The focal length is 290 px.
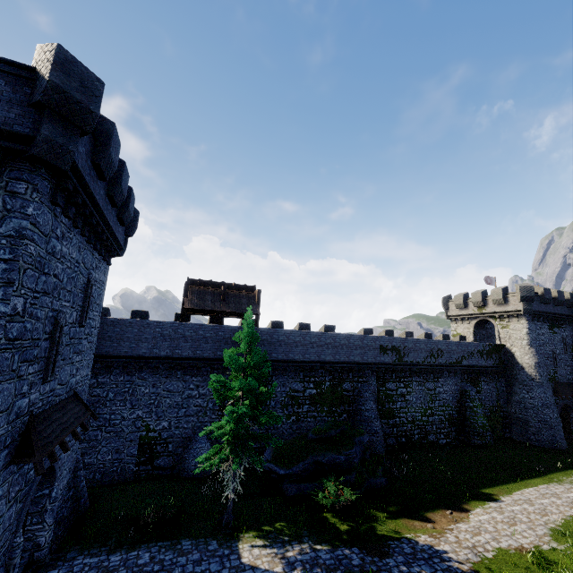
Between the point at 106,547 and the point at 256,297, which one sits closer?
the point at 106,547

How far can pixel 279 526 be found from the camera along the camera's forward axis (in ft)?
46.5

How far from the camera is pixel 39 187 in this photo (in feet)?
26.9

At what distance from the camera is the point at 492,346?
33.4 metres

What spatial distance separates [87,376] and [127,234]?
834 cm

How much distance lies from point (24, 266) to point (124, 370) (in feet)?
47.1

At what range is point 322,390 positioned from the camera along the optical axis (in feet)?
83.0

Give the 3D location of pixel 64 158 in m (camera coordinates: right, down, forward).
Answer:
(-6.44, -3.71, 8.32)

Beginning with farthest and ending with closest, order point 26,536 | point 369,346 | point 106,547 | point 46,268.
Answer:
point 369,346, point 106,547, point 26,536, point 46,268

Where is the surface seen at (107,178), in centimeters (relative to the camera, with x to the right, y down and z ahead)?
(-714, -431, 1145)

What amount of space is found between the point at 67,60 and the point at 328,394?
25558 mm

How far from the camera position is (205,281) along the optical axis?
24812 mm

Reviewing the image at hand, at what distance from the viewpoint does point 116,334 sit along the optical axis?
1989cm

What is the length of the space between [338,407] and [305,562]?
46.7 feet

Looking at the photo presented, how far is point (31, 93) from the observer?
7.88m

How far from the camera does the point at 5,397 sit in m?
7.61

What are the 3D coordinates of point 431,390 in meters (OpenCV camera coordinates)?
(14.98, 10.81, 29.69)

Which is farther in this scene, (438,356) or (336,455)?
(438,356)

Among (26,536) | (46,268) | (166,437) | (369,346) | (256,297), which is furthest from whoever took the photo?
(369,346)

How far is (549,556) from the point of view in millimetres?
13047

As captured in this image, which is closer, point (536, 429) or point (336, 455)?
point (336, 455)

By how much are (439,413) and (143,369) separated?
28.5 m

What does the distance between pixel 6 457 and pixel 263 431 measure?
17410 millimetres
